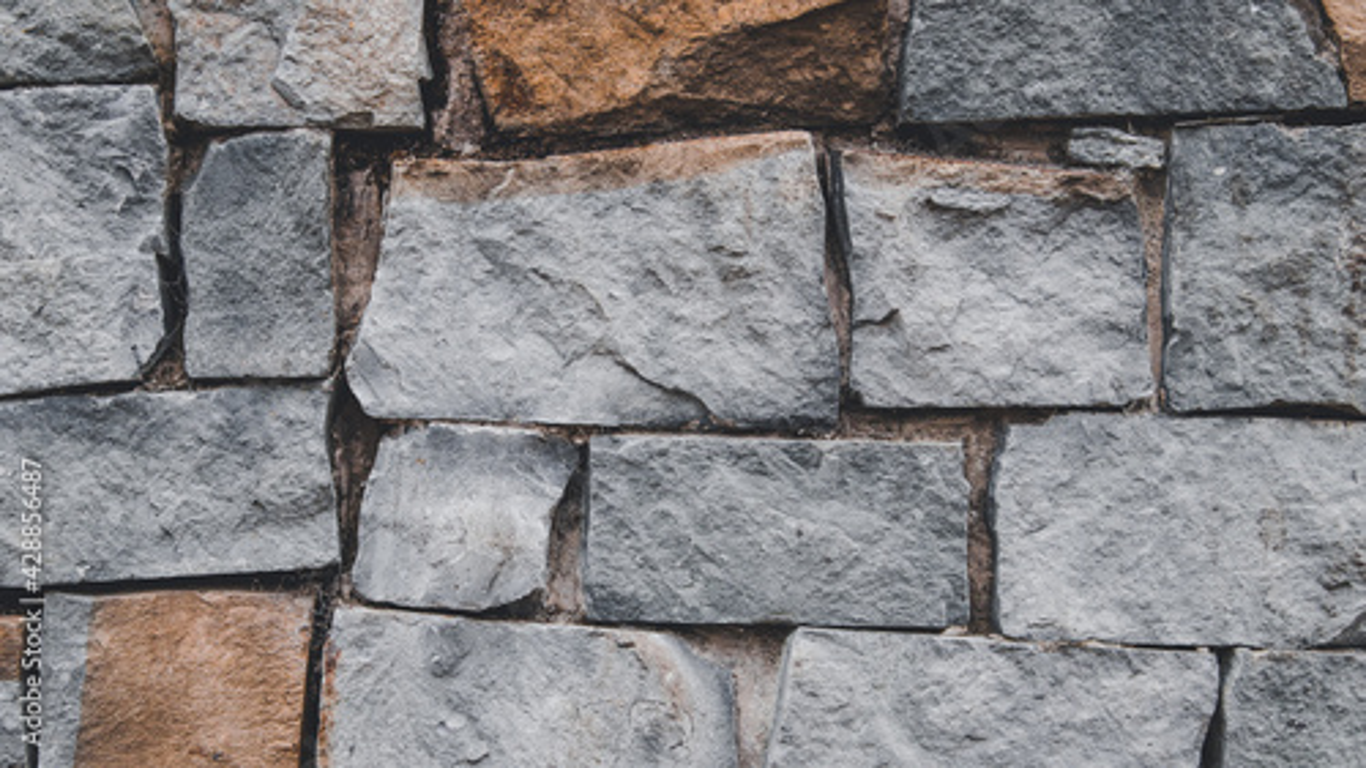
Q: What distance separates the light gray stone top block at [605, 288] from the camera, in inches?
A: 37.0 inches.
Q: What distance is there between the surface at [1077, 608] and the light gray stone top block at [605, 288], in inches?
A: 16.8 inches.
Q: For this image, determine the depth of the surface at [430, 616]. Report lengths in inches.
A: 37.2 inches.
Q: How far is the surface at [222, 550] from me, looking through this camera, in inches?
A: 37.6 inches.
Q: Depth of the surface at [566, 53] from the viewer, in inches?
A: 37.3 inches.
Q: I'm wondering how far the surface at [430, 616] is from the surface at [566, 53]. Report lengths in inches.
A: 17.4 inches.
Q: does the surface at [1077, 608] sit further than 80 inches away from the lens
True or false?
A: False.
